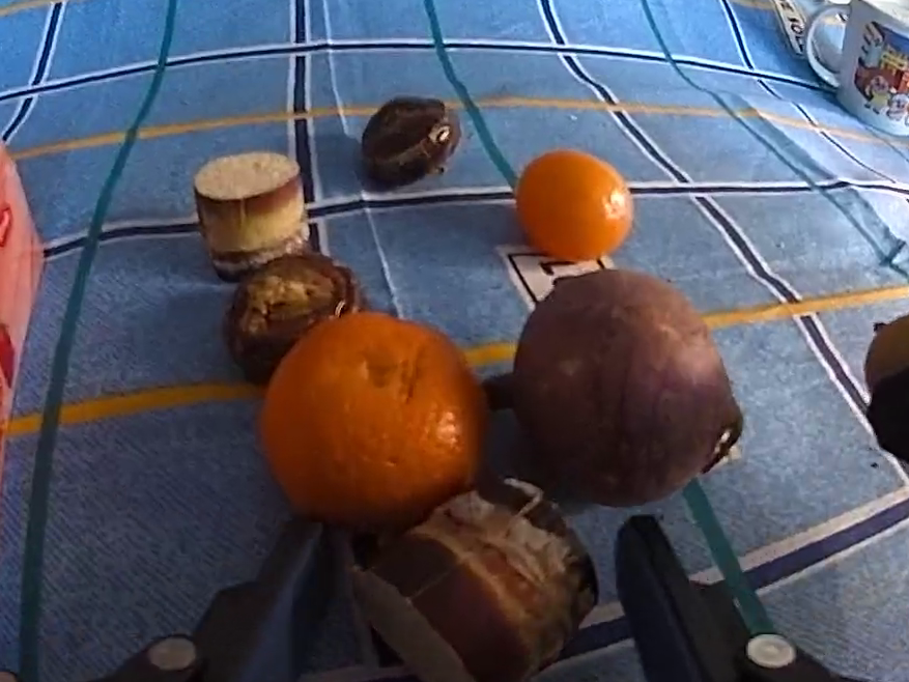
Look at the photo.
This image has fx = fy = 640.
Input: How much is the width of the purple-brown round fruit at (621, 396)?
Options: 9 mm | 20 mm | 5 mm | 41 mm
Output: 41 mm
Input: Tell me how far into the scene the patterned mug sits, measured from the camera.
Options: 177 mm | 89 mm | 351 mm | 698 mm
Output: 351 mm
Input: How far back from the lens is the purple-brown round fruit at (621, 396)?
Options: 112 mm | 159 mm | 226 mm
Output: 112 mm
